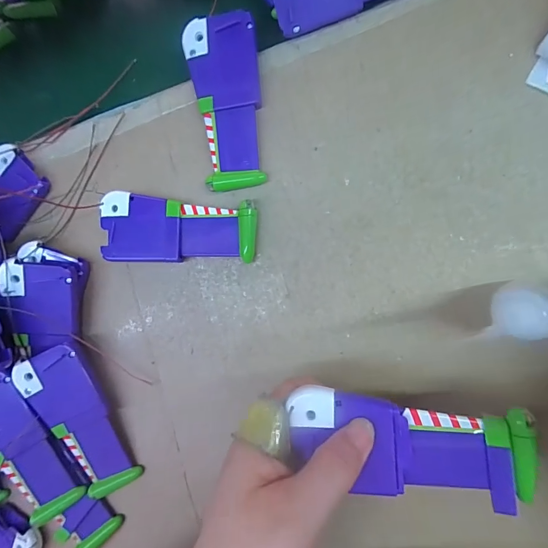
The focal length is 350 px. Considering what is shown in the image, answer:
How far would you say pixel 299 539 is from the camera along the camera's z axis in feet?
0.50

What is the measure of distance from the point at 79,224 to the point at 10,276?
63 millimetres

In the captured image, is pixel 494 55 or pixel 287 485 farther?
pixel 494 55

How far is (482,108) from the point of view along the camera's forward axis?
219 millimetres

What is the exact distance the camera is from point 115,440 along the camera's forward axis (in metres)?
0.27

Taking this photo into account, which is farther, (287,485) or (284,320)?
(284,320)

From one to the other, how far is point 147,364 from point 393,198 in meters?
0.22

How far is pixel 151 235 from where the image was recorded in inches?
10.21

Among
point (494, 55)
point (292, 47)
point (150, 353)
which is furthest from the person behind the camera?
point (150, 353)

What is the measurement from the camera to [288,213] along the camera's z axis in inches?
9.76

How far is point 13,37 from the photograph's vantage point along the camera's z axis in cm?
29.8

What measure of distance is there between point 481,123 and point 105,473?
0.37 metres

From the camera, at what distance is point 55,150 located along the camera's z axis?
0.957 feet

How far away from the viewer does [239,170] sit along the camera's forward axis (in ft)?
0.82

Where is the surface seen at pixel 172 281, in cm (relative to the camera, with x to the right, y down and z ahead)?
(-7.8, 0.5, 26.8)

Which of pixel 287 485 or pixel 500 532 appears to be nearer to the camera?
pixel 287 485

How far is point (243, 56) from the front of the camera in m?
0.24

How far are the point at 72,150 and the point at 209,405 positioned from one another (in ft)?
0.77

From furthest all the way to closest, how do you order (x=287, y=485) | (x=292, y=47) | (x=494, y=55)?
(x=292, y=47), (x=494, y=55), (x=287, y=485)

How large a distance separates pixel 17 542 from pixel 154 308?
221mm

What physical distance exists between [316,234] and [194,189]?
9.9 centimetres

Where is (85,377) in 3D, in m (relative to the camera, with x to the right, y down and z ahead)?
(-0.141, 0.077, 0.262)

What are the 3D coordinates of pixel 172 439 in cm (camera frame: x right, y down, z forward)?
(-7.8, 12.7, 26.9)
